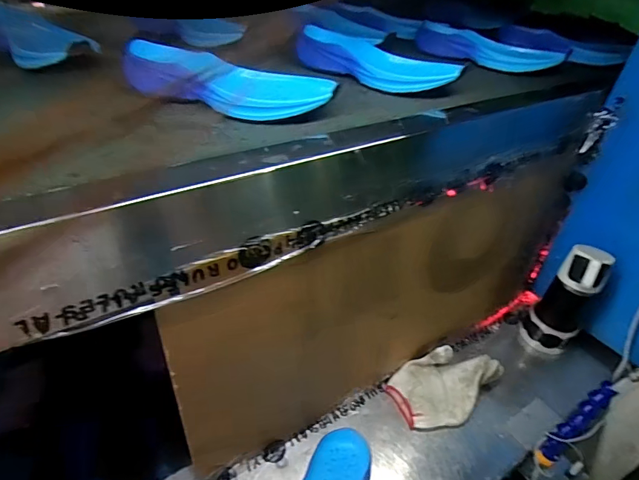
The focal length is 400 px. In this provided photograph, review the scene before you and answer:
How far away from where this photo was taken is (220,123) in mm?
407

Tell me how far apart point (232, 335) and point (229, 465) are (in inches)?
9.25

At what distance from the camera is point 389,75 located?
0.52 m

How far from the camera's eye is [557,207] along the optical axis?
0.69 meters

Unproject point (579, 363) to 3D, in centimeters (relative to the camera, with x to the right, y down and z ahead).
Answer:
(46.9, 22.3, 72.7)

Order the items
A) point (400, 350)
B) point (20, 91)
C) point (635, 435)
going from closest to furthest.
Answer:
1. point (20, 91)
2. point (400, 350)
3. point (635, 435)

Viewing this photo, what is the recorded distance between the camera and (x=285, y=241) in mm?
385

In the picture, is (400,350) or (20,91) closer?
(20,91)

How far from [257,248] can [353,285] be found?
159mm

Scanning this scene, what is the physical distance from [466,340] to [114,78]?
2.250ft

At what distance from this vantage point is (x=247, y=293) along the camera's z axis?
1.258 feet

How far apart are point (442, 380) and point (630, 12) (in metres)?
0.62

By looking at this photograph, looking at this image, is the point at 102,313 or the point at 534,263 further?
the point at 534,263

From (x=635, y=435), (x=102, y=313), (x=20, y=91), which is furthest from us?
(x=635, y=435)

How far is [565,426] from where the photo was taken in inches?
21.11

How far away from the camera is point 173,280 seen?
337 mm

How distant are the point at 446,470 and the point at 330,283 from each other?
323 millimetres

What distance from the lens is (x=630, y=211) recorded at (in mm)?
625

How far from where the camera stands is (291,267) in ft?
1.32

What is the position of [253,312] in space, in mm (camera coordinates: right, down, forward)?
(-65, 71, 396)

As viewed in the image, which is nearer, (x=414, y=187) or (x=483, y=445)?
(x=414, y=187)

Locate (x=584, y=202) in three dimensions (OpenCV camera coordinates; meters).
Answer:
(0.446, -0.062, 0.677)

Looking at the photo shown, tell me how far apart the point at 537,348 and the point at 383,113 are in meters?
0.55
